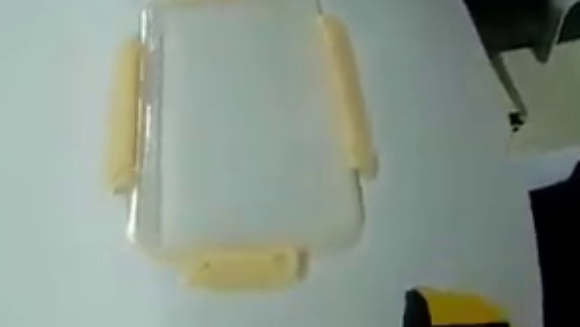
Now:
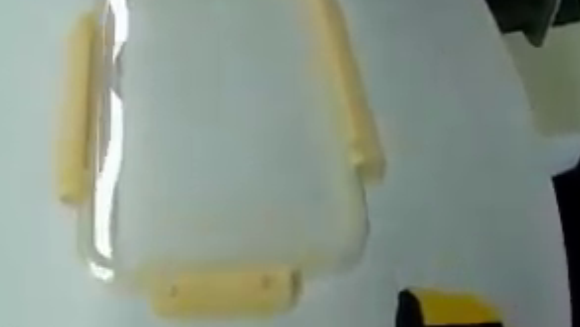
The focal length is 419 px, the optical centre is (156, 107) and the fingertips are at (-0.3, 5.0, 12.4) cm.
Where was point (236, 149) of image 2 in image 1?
[256, 152]
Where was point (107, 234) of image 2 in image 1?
[150, 219]
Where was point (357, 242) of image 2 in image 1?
[354, 228]
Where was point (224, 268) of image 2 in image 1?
[246, 249]
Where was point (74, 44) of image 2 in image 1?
[120, 60]
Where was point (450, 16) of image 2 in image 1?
[444, 46]
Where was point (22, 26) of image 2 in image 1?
[72, 42]
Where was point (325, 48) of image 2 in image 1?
[333, 71]
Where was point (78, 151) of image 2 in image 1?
[127, 151]
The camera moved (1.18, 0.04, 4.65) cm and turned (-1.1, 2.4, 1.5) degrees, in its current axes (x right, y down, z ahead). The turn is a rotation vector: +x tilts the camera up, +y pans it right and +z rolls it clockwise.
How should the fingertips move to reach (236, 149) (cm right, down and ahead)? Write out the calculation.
Match in image 1: (256, 152)
Lens distortion: small
Without the rotation = (256, 152) rotated by (1.1, -2.4, -1.5) degrees = (238, 141)
Shift in y = 141 - 149 = -8 px, too small to triangulate
Estimated depth ≈ 20.5 cm
Right of the camera = (x - centre x) · depth / focal length = (236 - 156) · 20.5 / 419 = 3.9 cm
Down from the camera = (y - centre y) · depth / focal length = (149 - 107) · 20.5 / 419 = 2.1 cm
Offset = (right, down, depth) - fingertips = (3.9, 2.1, 20.5) - (-0.3, 5.0, 12.4) = (4.2, -2.9, 8.1) cm
Between the fingers? no
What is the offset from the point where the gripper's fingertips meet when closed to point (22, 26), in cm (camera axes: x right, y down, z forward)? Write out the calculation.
Match in image 1: (72, 42)
Lens distortion: too large to triangulate
Estimated depth ≈ 27.9 cm
Right of the camera ≈ -9.4 cm
Down from the camera ≈ -5.6 cm
Offset = (right, down, depth) - fingertips = (-9.4, -5.6, 27.9) - (-0.3, 5.0, 12.4) = (-9.1, -10.6, 15.5) cm
Between the fingers? no
